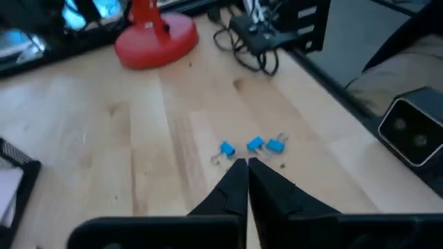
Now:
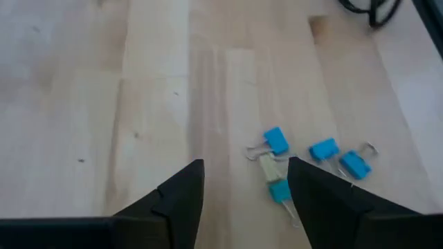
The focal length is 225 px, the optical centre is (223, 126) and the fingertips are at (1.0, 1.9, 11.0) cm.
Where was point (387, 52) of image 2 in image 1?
[282, 86]
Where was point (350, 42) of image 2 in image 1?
[259, 87]
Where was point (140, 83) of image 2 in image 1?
[143, 147]
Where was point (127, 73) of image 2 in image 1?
[134, 144]
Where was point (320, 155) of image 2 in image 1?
[253, 147]
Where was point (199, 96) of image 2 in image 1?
[178, 142]
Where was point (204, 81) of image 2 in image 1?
[180, 134]
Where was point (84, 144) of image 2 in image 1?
[116, 187]
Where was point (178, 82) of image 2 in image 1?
[165, 140]
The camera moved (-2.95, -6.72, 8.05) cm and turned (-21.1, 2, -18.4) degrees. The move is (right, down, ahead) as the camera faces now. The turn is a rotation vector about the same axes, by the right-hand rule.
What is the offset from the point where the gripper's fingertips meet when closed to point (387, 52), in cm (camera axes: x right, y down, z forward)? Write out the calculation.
In image 1: (282, 86)
Lens distortion: small
Corrected for the turn = (282, 86) rotated by (21.1, -2, 18.4) degrees = (306, 16)
Shift in x = 306 - 387 = -81 px
Pixels from centre = 306 - 223 = 83 px
Depth = (focal length · move right - pixels from centre · move ahead) / shift = (225 · (-2.95) - 83 · 8.05) / (-81) = (-663.75 - 668.15) / (-81) = -1331.9 / (-81) = 16.4 cm
Right of the camera ≈ 12.2 cm
Down from the camera ≈ -5.5 cm
From the fingertips = (right, down, depth) - fingertips = (12.2, -5.5, 16.4) - (1.0, 1.9, 11.0) = (11.2, -7.4, 5.4) cm
Between the fingers? no
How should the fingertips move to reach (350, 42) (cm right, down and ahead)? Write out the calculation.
In image 1: (259, 87)
Lens distortion: small
Corrected for the turn = (259, 87) rotated by (21.1, -2, 18.4) degrees = (282, 8)
Shift in x = 282 - 350 = -68 px
Pixels from centre = 282 - 223 = 59 px
Depth = (focal length · move right - pixels from centre · move ahead) / shift = (225 · (-2.95) - 59 · 8.05) / (-68) = (-663.75 - 474.95) / (-68) = -1138.7 / (-68) = 16.7 cm
Right of the camera ≈ 9.5 cm
Down from the camera ≈ -6.4 cm
From the fingertips = (right, down, depth) - fingertips = (9.5, -6.4, 16.7) - (1.0, 1.9, 11.0) = (8.5, -8.3, 5.7) cm
Between the fingers? no
